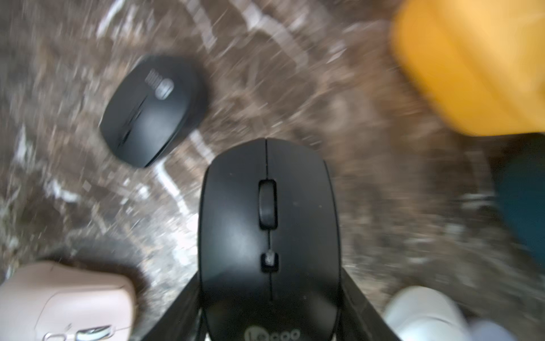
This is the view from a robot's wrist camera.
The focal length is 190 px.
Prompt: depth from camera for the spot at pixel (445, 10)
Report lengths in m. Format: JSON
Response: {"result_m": 0.125}

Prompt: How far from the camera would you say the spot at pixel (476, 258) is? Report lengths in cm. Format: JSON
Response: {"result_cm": 18.6}

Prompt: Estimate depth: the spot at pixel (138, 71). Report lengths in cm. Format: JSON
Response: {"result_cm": 14.4}

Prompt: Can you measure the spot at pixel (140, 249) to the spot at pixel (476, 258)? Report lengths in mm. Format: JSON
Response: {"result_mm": 317}

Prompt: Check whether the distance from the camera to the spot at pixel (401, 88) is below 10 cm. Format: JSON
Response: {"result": false}

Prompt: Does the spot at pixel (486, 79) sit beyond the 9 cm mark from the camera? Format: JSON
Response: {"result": true}

